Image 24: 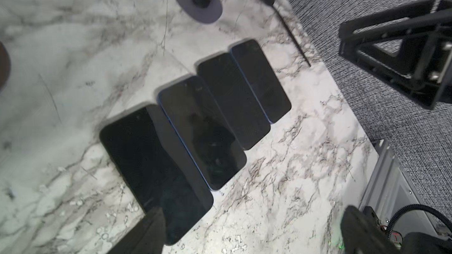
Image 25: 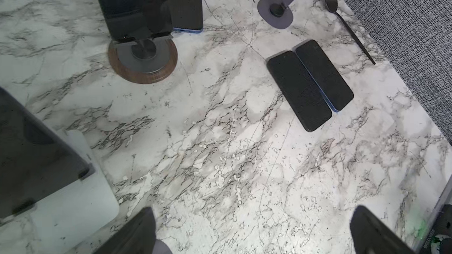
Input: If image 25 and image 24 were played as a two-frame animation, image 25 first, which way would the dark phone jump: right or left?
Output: Left.
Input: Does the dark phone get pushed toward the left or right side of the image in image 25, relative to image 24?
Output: Right.
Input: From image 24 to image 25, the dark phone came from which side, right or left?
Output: Left.
